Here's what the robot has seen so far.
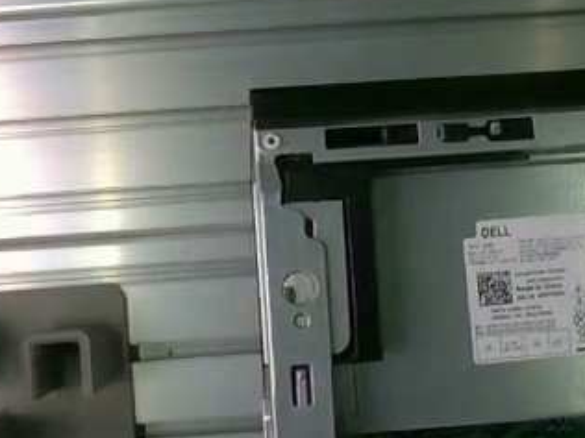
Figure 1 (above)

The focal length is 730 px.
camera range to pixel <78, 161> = 37cm.
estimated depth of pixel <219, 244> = 37cm.
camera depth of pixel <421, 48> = 38cm.
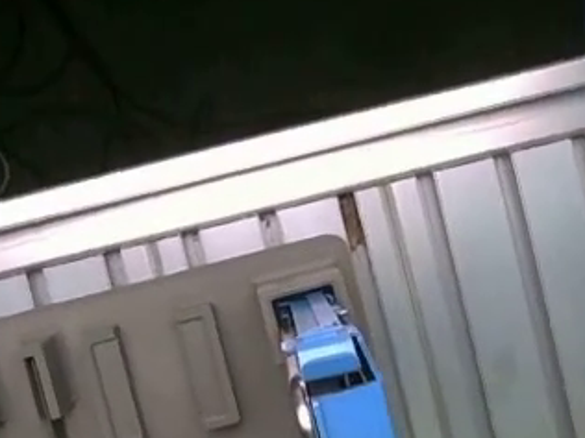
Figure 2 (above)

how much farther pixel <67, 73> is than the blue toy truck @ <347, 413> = 97cm.
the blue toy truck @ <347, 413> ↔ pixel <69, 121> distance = 107cm.
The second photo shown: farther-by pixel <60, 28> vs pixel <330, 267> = 84cm.
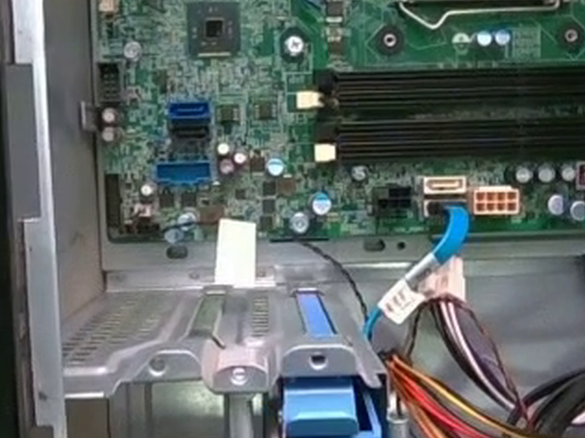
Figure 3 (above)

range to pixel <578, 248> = 32cm.
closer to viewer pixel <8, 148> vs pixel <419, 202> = Pixel <8, 148>.
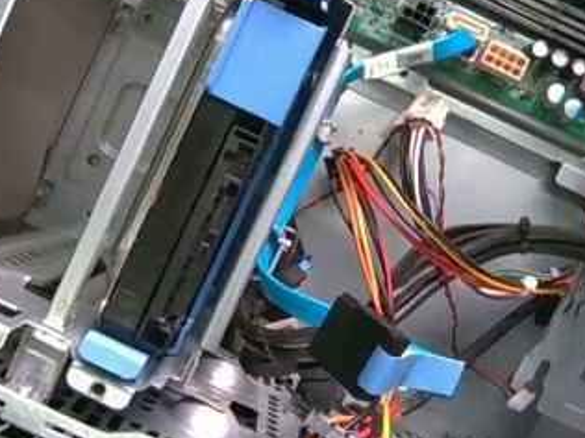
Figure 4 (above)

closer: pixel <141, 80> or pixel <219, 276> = Pixel <219, 276>.
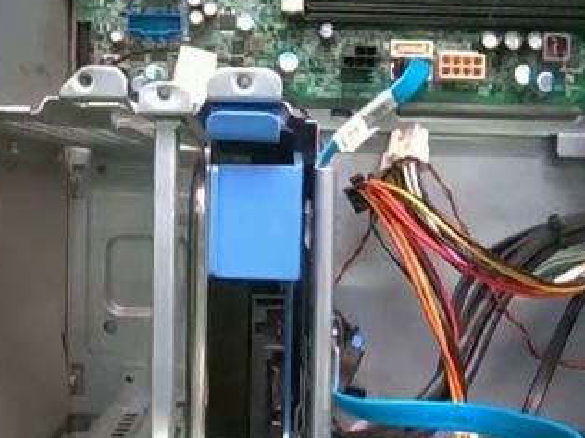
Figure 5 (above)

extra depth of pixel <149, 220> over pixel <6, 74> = 9cm.
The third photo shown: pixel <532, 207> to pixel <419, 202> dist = 5cm.
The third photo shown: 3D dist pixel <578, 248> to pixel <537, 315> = 3cm.
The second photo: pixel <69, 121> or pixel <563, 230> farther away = Pixel <69, 121>.
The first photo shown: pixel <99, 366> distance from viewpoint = 34cm.
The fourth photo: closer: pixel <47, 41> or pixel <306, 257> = Pixel <47, 41>.
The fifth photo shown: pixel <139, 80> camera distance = 31cm.
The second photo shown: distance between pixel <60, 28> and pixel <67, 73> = 7cm.
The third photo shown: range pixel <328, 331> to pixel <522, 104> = 15cm.
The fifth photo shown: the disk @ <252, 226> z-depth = 17cm.
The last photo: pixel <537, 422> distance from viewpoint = 19cm.
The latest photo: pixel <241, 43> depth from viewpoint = 31cm.
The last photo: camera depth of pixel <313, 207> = 18cm.
